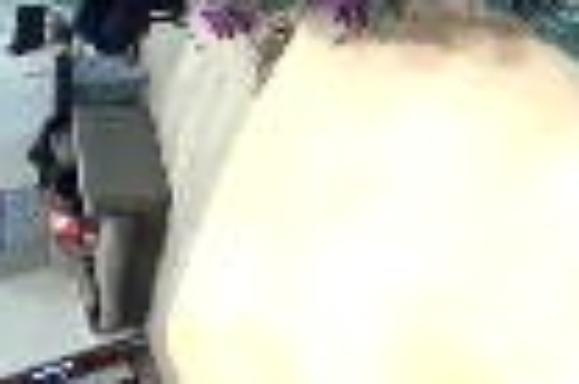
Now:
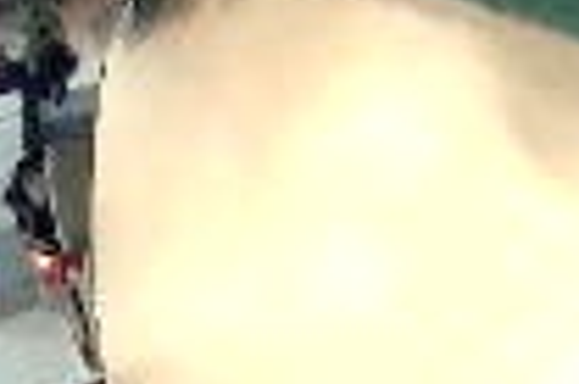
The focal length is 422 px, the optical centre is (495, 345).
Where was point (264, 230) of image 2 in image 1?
[516, 205]
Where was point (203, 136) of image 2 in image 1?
[457, 136]
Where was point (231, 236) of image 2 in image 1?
[475, 204]
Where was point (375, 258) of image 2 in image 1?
out of view
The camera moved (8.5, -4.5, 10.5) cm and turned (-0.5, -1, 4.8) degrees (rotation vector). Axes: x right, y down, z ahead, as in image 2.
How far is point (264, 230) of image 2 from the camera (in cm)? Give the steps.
Same point in image 1: (516, 205)
Lens distortion: too large to triangulate
Depth by eye ~ 12.5 cm
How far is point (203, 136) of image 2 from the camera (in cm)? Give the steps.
Same point in image 1: (457, 136)
Lens distortion: too large to triangulate
Depth by eye ~ 13.3 cm
